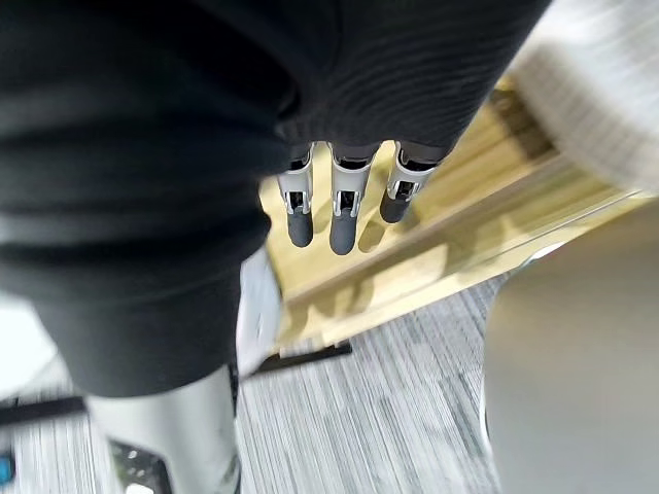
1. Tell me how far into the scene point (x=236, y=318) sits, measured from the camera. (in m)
0.066 metres
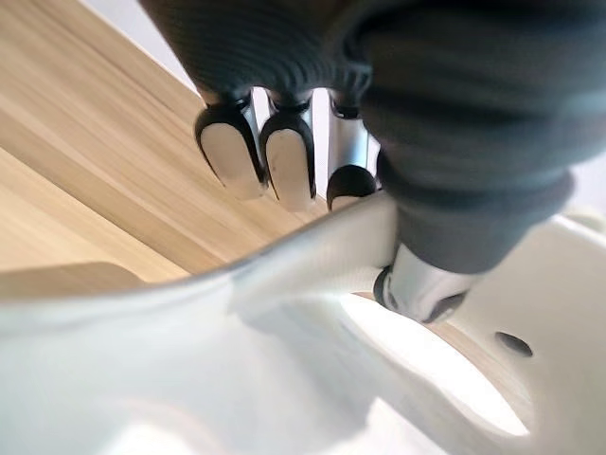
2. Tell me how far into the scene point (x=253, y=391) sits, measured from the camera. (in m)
0.168 metres
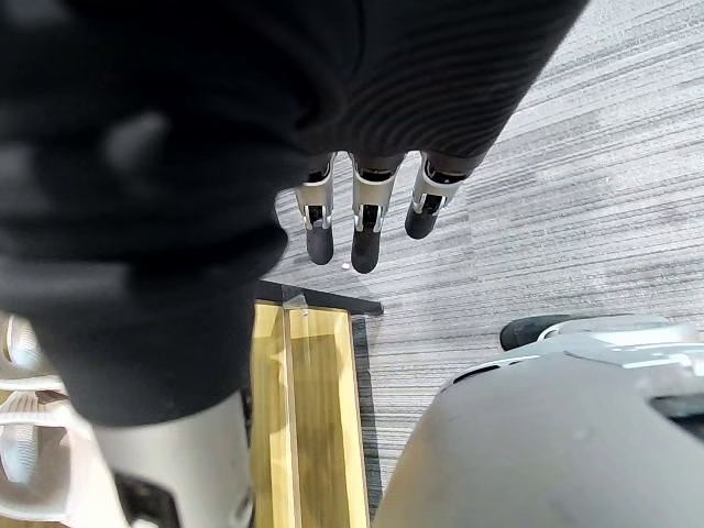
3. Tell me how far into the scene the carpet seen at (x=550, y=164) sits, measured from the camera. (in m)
0.516 metres
